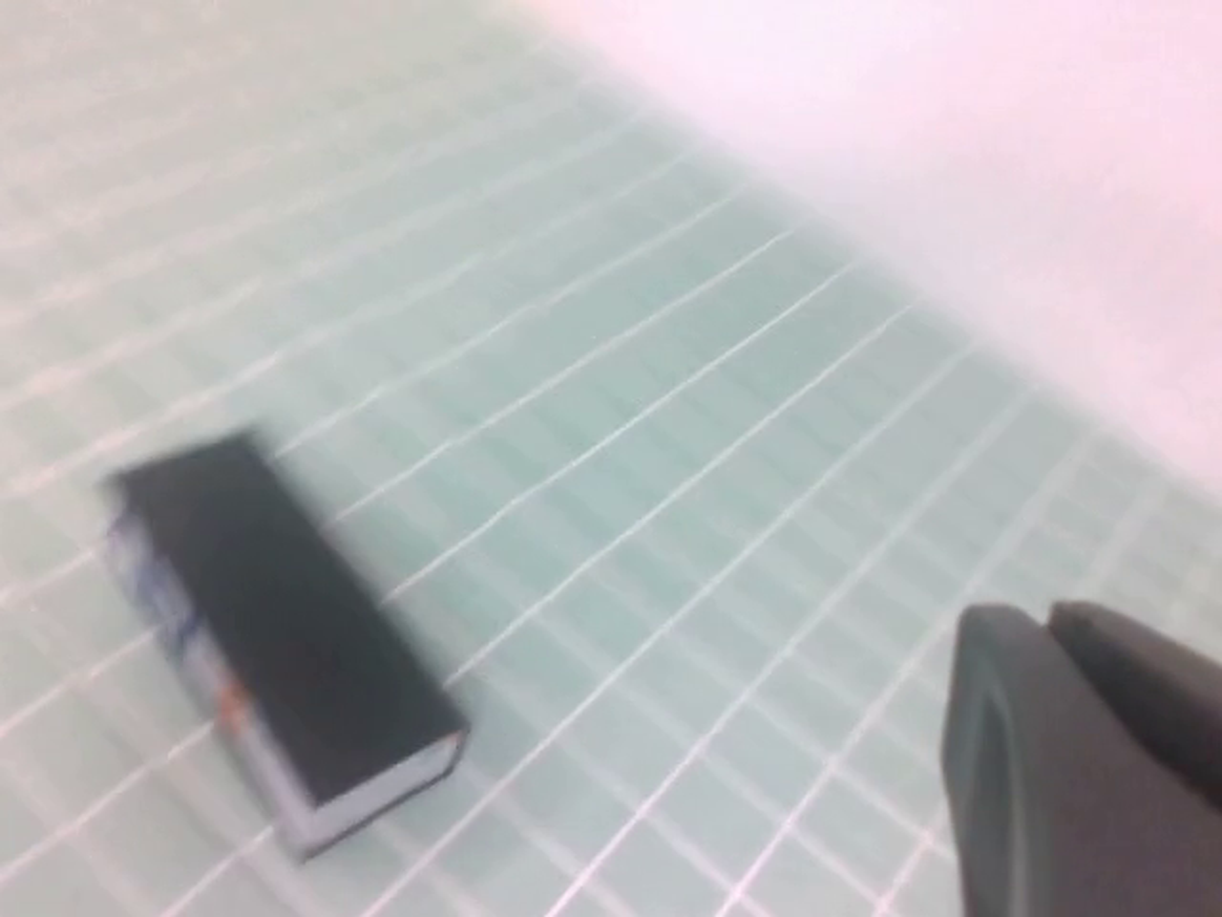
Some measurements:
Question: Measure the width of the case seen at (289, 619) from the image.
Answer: 8.0 centimetres

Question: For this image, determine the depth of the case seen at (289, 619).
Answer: 43.7 centimetres

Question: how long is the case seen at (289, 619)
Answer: 17.0 centimetres

